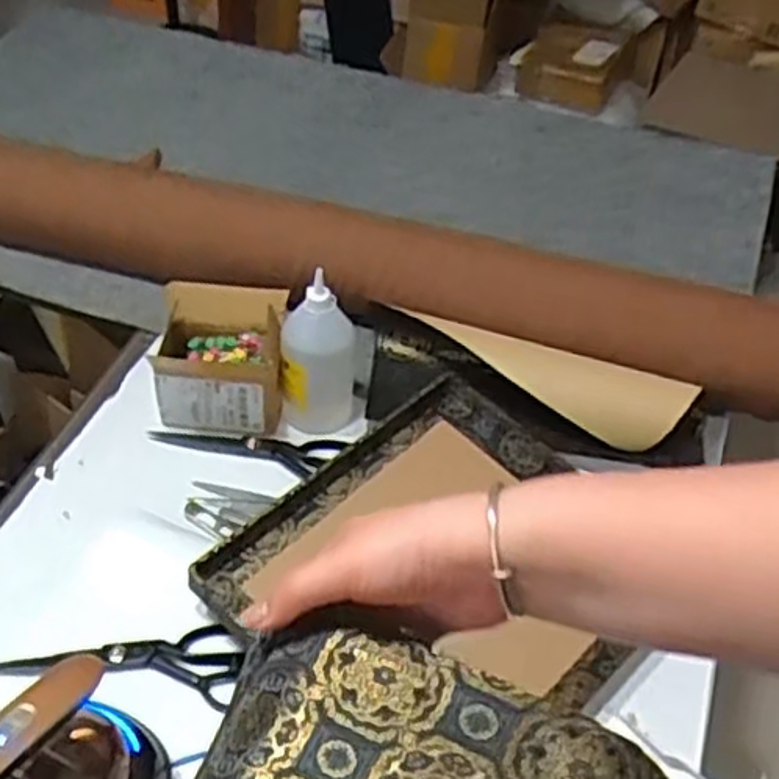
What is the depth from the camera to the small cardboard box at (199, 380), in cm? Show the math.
Edges: (219, 285), (219, 435)
Real span across the view ≈ 16.3 cm
Span in the image = 435 − 285 = 150 px
Focal length ≈ 970 px
Depth = focal length × real span / span in the image = 970 × 16.3 / 150 = 105.4 cm
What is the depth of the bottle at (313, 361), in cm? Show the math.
Edges: (318, 267), (318, 435)
Real span across the view ≈ 17.9 cm
Span in the image = 435 − 267 = 168 px
Depth = focal length × real span / span in the image = 970 × 17.9 / 168 = 103.4 cm
